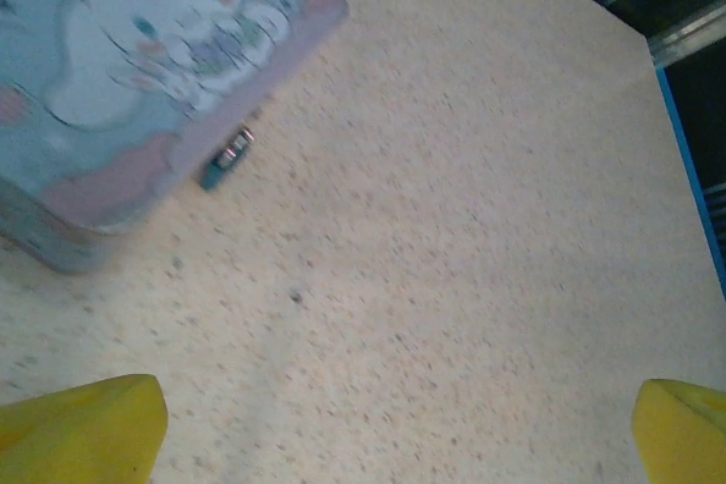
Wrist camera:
Question: What translation, sideways and vertical only, points the jaws at the pale blue cartoon box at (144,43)?
A) right: 9.2 cm, down: 5.4 cm B) left: 9.2 cm, down: 5.4 cm C) right: 9.2 cm, up: 5.4 cm D) left: 9.2 cm, up: 5.4 cm
Answer: D)

Question: How much approach distance remains between the fingertips and the pale blue cartoon box?
A) 18.1 cm B) 11.2 cm C) 6.9 cm D) 29.3 cm
Answer: B)

